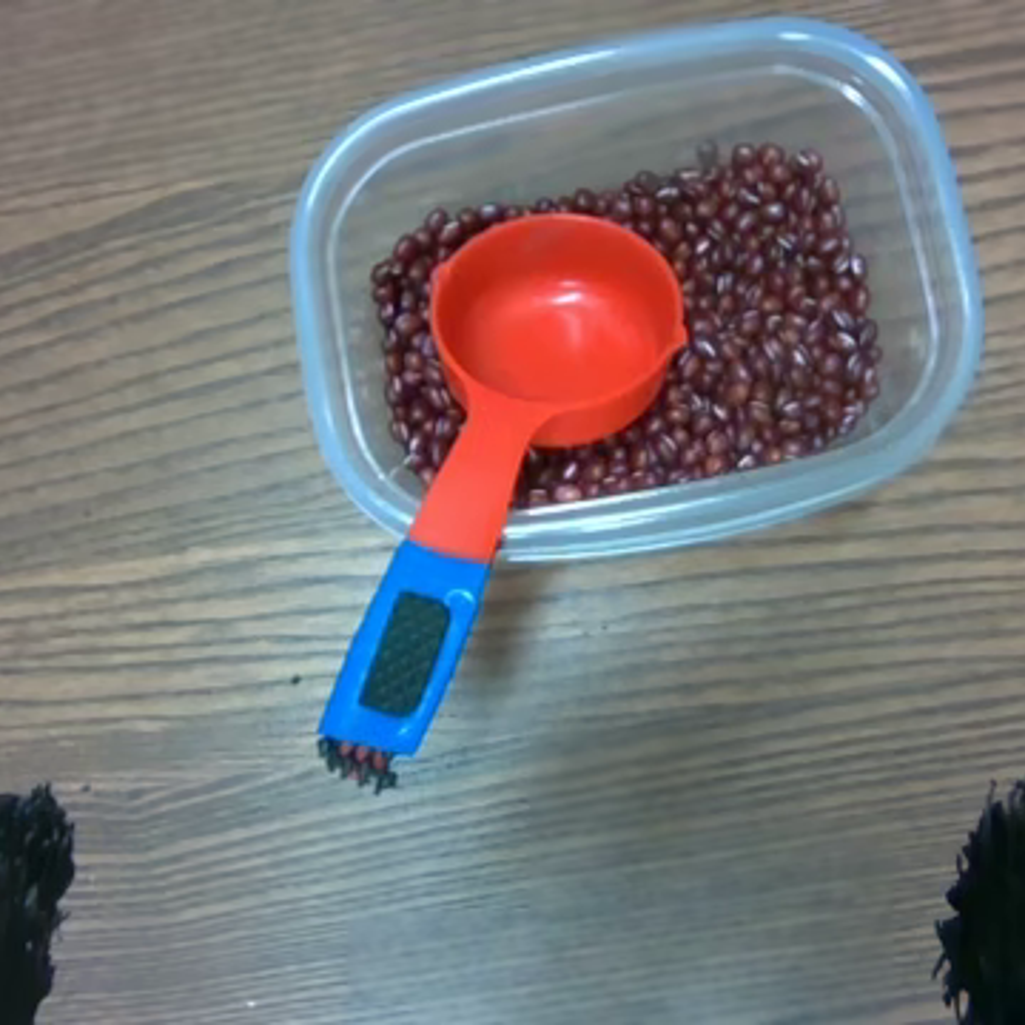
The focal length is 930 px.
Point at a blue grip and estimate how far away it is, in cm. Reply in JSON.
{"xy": [431, 587], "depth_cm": 20.2}
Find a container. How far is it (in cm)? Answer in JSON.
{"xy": [559, 123], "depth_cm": 23.6}
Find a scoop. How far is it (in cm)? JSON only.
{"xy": [559, 328], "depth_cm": 26.1}
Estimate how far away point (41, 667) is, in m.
0.30
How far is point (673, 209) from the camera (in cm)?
26.6
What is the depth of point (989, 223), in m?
0.28
